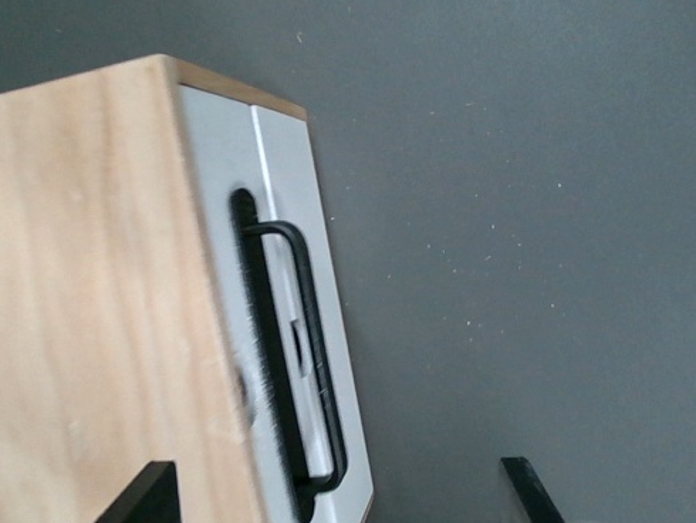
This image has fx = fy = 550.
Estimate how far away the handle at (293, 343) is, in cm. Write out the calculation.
Actual size: about 16.7 cm
Edges: (268, 222), (325, 491)
Size in the image = sqrt((325 - 268)^2 + (491 - 222)^2) = 275 px
Distance from the camera = focal length * actual size / size in the image = 550 * 16.7 / 275 = 33.4 cm
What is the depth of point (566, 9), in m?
0.405
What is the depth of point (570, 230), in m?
0.433
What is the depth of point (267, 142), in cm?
36.2
